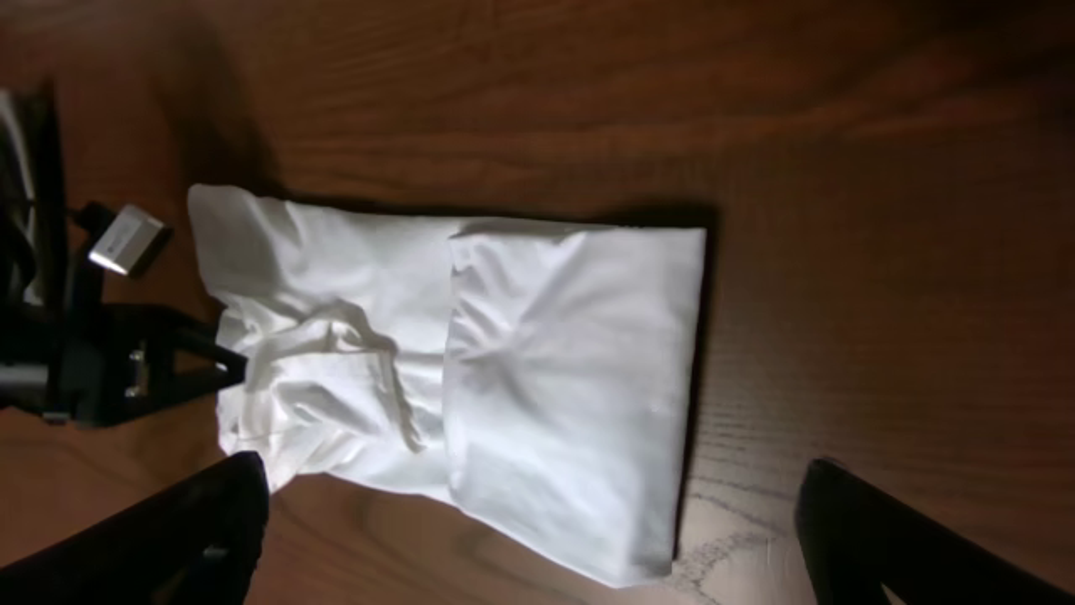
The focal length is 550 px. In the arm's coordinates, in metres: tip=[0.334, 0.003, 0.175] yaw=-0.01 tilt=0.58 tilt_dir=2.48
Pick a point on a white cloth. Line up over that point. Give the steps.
White cloth: pixel (467, 345)
Spot straight below the gripper: (717, 343)
Gap right in the image ~ -0.137 m
Gap up in the image ~ -0.010 m
Image right, in the arm's axes = (cos(yaw), sin(yaw)) = (cos(-0.01), sin(-0.01)) = (1.000, -0.010)
Image up, in the arm's axes = (-sin(yaw), cos(yaw)) = (0.010, 1.000)
Move = gap right * image right + gap up * image up = -0.137 * (1.000, -0.010) + (-0.010) * (0.010, 1.000) = (-0.137, -0.009) m
New position = tip + move = (0.334, 0.003) + (-0.137, -0.009) = (0.197, -0.006) m
Length of the move = sqrt((-0.137)**2 + (-0.009)**2) = 0.137 m
Lined up before moving (within 0.02 m)? 0.137 >= 0.02, so no
